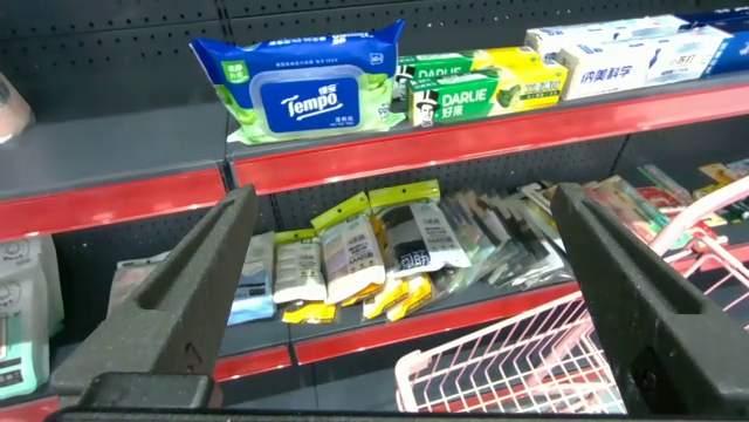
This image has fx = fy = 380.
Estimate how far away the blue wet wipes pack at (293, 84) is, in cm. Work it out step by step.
Physical size ~ 18.0 cm
Endpoints: (216, 92), (394, 75)
Size in the image = sqrt((394 - 216)**2 + (92 - 75)**2) = 179 px
Depth = focal length * physical size / size in the image = 380 * 18.0 / 179 = 38.2 cm
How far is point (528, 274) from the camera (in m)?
0.95
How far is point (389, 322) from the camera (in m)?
0.82
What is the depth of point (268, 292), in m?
0.76
